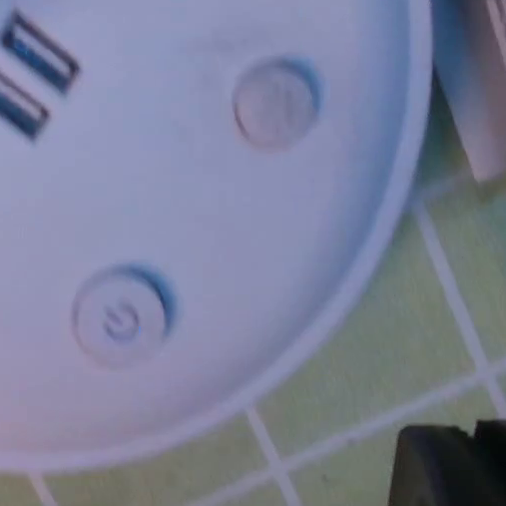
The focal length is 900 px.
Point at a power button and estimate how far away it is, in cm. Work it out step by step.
Pixel: (120, 307)
Edges: (102, 274), (137, 362)
Size in the image = √((137 − 102)² + (362 − 274)²) = 95 px
True size ≈ 1.6 cm
Distance = focal length × true size / size in the image = 900 × 1.6 / 95 = 15.2 cm
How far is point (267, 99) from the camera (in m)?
0.145
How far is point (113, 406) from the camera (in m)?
0.157
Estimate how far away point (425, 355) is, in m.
0.181
